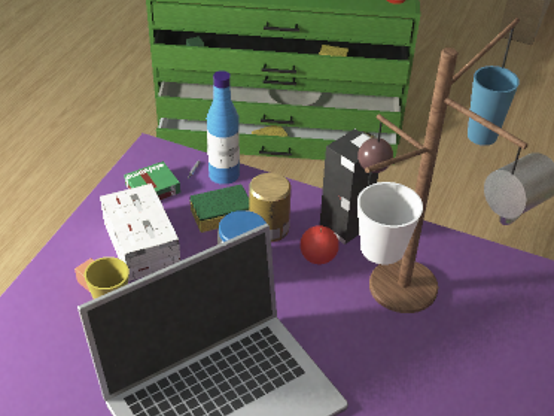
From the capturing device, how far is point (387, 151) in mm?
1389

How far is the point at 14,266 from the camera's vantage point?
2581 millimetres

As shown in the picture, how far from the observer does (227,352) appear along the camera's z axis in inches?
54.80

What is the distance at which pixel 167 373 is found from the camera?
136.1 centimetres

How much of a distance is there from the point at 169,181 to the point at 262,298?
37.1 cm

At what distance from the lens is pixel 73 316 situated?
1455 millimetres

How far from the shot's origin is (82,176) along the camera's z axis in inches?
113.10

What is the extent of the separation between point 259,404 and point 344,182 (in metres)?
0.414

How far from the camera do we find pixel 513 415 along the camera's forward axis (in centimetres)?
133.2

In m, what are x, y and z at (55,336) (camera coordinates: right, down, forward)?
(-0.362, 0.210, 1.425)

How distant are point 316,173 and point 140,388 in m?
1.658

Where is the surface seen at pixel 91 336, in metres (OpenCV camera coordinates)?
(-0.265, 0.183, 1.244)

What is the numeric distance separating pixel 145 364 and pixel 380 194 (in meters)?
0.443

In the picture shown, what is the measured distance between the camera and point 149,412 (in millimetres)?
1307

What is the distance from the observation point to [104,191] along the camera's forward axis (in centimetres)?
167.8

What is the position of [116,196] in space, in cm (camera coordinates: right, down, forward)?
(-28.6, -2.1, 156.8)
